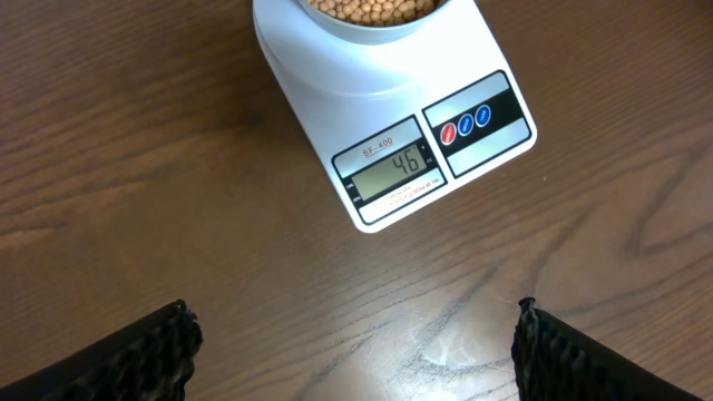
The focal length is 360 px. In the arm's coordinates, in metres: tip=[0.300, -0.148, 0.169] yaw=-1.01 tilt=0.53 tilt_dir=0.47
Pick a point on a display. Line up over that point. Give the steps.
Display: at (397, 167)
Where the gripper would land: (345, 262)
Gap right in the picture ≈ 0.035 m
Gap up in the picture ≈ 0.069 m
Picture right, in the arm's axes = (cos(yaw), sin(yaw)) = (cos(-1.01), sin(-1.01)) = (0.532, -0.847)
Picture up, in the arm's axes = (-sin(yaw), cos(yaw)) = (0.847, 0.532)
Move = gap right × picture right + gap up × picture up = 0.035 × (0.532, -0.847) + 0.069 × (0.847, 0.532) = (0.077, 0.007) m
New position = tip + move = (0.300, -0.148) + (0.077, 0.007) = (0.377, -0.141) m
Length of the move = √(0.077² + 0.007²) = 0.077 m
Already lined up (within 0.02 m)? 0.077 ≥ 0.02, so no
